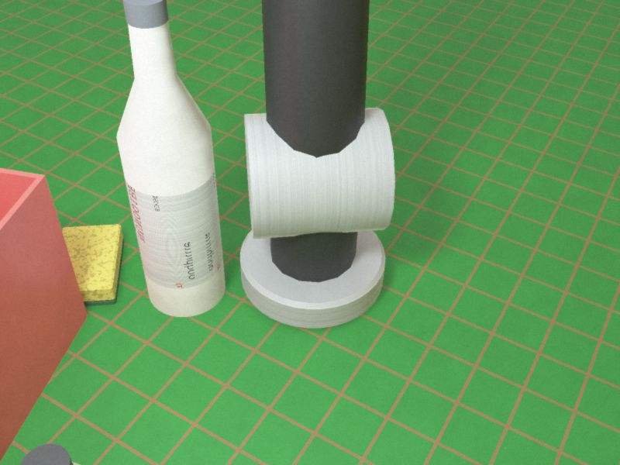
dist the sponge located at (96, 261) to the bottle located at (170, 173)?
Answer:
Approximately 18.3 centimetres.
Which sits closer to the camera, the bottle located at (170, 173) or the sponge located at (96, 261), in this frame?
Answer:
The bottle.
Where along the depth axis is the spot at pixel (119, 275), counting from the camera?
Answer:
Approximately 69.6 centimetres.
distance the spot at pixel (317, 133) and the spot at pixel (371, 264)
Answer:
Approximately 17.1 centimetres.
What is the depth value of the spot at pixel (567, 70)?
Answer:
Approximately 102.9 centimetres.
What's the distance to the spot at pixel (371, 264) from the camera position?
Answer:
Approximately 66.8 centimetres.
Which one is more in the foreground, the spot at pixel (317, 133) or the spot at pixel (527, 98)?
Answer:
The spot at pixel (317, 133).
